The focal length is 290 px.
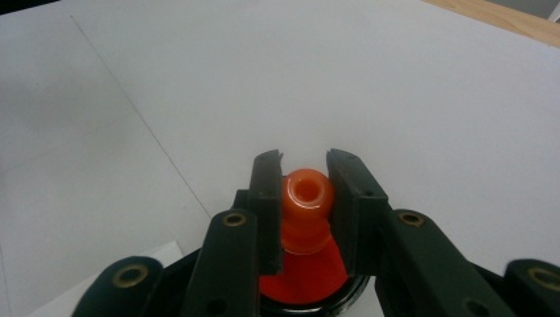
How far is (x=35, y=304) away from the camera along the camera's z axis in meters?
0.126

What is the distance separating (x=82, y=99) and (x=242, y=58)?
0.126 metres

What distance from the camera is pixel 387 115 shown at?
0.191m

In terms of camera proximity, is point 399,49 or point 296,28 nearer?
point 399,49

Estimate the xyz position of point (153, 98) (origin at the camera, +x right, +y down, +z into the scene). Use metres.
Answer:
(-0.093, -0.044, 0.211)

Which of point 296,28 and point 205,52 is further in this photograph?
point 296,28

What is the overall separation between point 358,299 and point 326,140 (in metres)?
0.091

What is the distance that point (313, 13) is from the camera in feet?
0.933

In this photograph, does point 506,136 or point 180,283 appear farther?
point 506,136

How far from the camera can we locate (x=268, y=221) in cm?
7.5

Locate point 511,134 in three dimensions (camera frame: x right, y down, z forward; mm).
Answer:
(144, -15, 177)

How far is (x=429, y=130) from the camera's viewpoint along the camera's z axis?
18.2 cm

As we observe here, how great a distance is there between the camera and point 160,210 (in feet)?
0.501

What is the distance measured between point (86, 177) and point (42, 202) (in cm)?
2.4

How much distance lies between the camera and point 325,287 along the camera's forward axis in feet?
0.372

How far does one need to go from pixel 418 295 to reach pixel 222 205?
0.380 ft

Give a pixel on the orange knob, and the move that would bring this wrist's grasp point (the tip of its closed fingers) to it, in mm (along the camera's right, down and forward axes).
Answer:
(305, 198), offset (0, 7, -19)

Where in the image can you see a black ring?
[311, 280]

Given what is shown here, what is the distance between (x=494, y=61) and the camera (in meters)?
0.226
